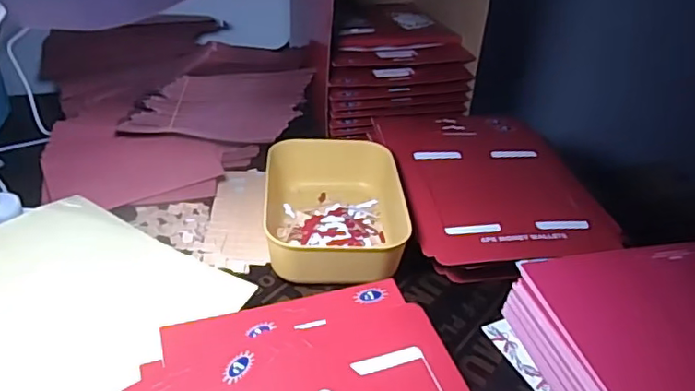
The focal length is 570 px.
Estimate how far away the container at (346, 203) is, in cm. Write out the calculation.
Endpoints: (263, 215), (410, 215)
Real span ~ 15.7 cm
Span in the image = 410 - 263 = 147 px
Depth = focal length * real span / span in the image = 570 * 15.7 / 147 = 60.9 cm
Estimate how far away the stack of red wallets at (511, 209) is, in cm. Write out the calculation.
Endpoints: (374, 121), (621, 246)
Real span ~ 32.2 cm
Span in the image = sqrt((621 - 374)**2 + (246 - 121)**2) = 277 px
Depth = focal length * real span / span in the image = 570 * 32.2 / 277 = 66.3 cm
